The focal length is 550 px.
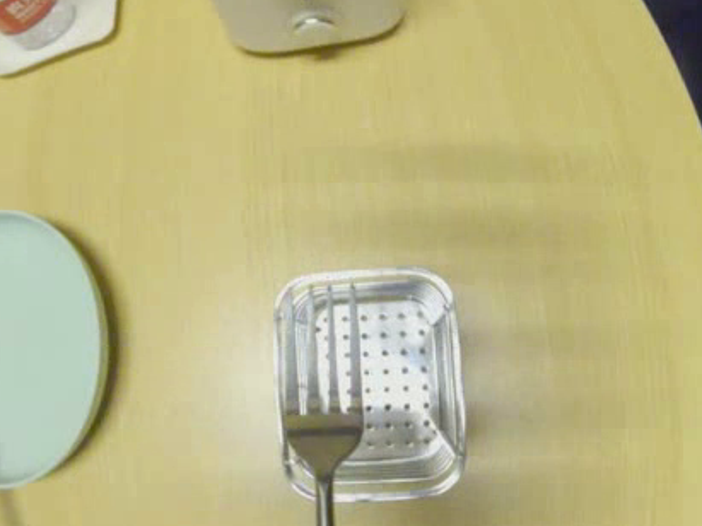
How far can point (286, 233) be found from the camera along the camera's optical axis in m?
0.340

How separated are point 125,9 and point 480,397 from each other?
454 millimetres

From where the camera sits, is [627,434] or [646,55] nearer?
[627,434]

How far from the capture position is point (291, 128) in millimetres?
360

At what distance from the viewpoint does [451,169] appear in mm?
344

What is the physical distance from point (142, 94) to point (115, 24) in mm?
106

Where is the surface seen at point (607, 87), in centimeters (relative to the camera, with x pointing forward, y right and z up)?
(35.2, 18.3, 15.3)

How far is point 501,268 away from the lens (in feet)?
1.061

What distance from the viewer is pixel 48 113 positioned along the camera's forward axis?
380mm

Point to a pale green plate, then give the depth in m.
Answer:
[38,299], 0.330 m

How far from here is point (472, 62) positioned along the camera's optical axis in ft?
1.196

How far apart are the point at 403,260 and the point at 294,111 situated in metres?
0.141

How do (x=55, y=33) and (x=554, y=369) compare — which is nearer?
(x=554, y=369)

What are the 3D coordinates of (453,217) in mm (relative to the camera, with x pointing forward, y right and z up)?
(335, 63, 33)

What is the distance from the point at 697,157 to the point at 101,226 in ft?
1.381

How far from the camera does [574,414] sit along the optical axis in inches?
11.67

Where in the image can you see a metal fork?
(323, 429)

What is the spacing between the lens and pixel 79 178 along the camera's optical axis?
0.360 metres

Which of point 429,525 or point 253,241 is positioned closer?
point 429,525

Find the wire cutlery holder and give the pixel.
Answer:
[431, 376]
